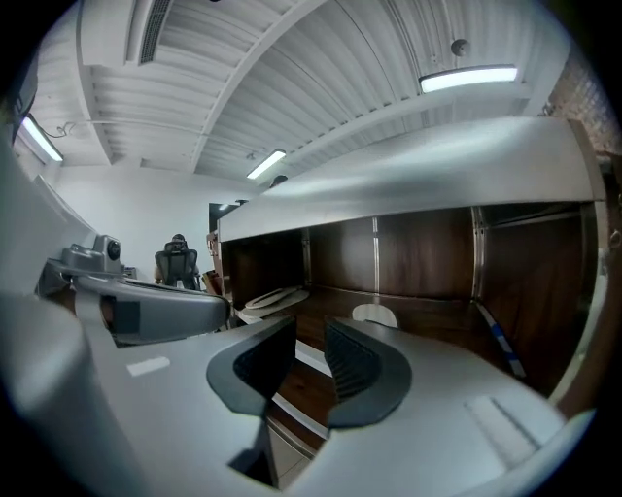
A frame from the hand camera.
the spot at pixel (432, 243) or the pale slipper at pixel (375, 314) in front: The pale slipper at pixel (375, 314).
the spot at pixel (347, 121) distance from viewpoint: 1892 mm.
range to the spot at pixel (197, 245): 2612 mm.
